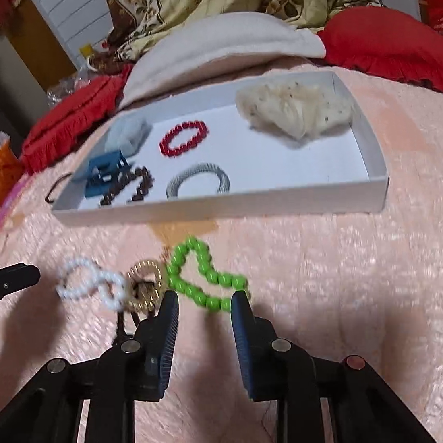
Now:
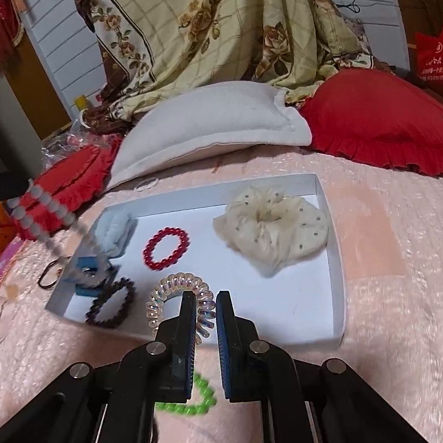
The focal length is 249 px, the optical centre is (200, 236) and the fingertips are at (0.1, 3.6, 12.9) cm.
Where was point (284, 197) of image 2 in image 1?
[304, 86]
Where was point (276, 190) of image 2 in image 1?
[296, 80]
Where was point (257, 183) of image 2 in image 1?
[275, 79]
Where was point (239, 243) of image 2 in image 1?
[264, 111]
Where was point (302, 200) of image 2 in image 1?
[323, 88]
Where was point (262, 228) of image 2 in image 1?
[286, 102]
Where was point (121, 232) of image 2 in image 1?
[135, 132]
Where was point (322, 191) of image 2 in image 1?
[342, 82]
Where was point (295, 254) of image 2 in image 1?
[321, 126]
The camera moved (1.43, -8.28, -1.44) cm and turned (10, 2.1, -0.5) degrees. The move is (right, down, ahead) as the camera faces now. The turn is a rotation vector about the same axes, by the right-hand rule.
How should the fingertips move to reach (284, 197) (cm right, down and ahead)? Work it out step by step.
Match in image 1: (304, 86)
Lens distortion: too large to triangulate
Estimated depth ≈ 26.8 cm
Right of the camera ≈ 9.6 cm
Down from the camera ≈ -4.4 cm
From the fingertips = (right, down, depth) - fingertips = (9.6, -4.4, 26.8) - (0.1, 3.6, 12.9) = (9.5, -8.0, 13.9) cm
Would closing now pinch that exact spot? no
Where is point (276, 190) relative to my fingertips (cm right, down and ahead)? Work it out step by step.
Match in image 1: (296, 80)
Lens distortion: too large to triangulate
Estimated depth ≈ 28.0 cm
Right of the camera ≈ 9.1 cm
Down from the camera ≈ -5.4 cm
From the fingertips = (right, down, depth) - fingertips = (9.1, -5.4, 28.0) - (0.1, 3.6, 12.9) = (9.0, -9.0, 15.1) cm
Would closing now pinch that exact spot? no
